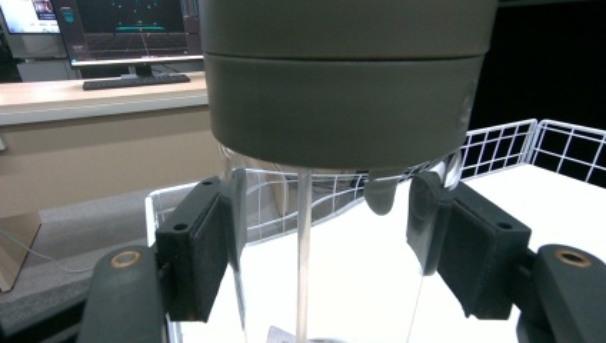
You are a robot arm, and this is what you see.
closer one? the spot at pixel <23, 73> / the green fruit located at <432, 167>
I can't tell, because I don't see any green fruit.
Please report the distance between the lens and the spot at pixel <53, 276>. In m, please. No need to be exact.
It's about 1.3 m away.
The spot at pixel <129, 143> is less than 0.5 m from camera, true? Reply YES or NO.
NO.
